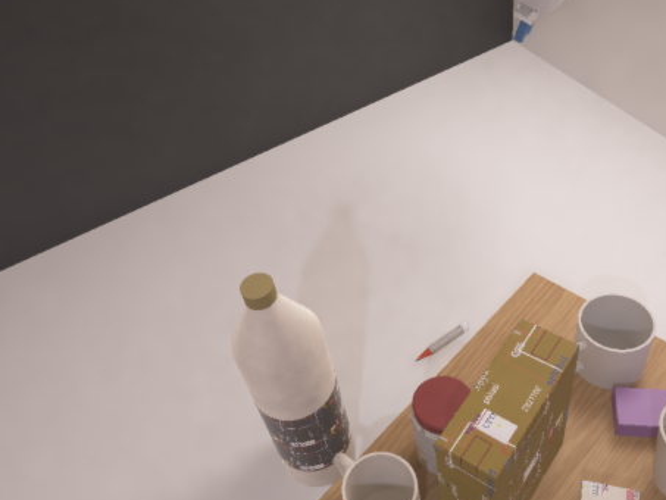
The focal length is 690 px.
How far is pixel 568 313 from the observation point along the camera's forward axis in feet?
2.961

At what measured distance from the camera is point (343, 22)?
3.806ft

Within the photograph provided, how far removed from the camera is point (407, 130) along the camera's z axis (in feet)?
4.010

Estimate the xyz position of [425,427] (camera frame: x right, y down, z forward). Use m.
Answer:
(0.096, 0.184, 0.712)

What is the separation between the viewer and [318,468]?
2.507 ft

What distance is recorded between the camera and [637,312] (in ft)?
2.673

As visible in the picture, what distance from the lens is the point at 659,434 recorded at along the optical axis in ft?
2.207

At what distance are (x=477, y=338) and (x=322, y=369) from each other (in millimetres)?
307

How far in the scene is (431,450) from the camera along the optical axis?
73.7cm

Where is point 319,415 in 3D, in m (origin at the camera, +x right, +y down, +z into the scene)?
(-0.013, 0.167, 0.696)

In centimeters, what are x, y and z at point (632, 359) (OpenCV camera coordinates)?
(34.0, 12.4, 77.4)

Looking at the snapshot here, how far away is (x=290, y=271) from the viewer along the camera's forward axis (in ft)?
3.401

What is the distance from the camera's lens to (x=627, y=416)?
76.5cm
